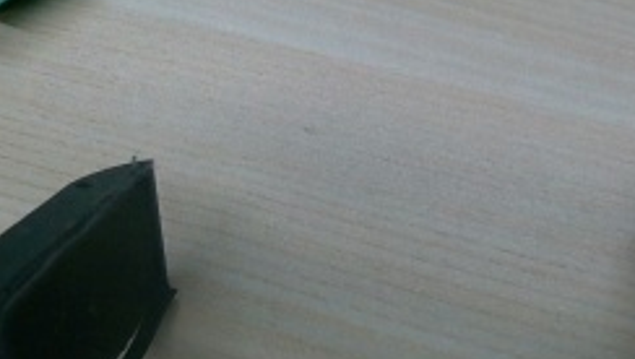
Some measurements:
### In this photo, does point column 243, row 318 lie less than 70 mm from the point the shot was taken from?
no

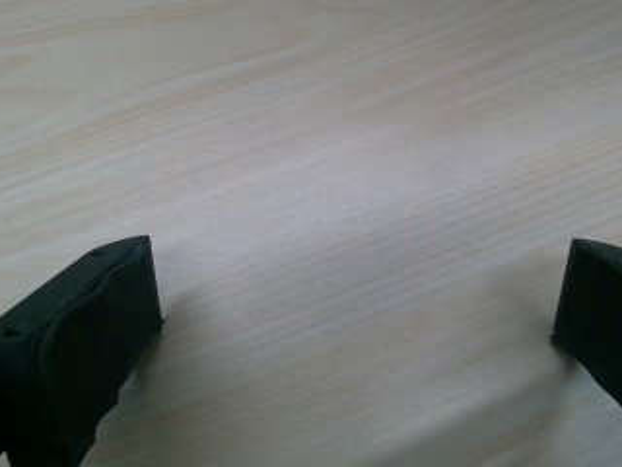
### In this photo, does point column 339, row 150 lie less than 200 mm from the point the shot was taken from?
yes

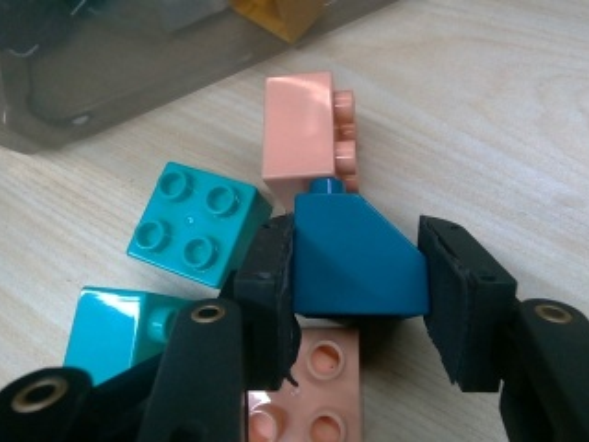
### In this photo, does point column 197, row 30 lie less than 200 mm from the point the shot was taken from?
yes

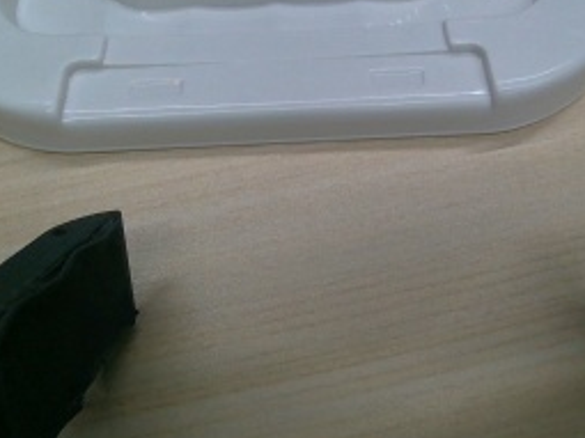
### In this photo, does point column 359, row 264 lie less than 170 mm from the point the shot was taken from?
yes

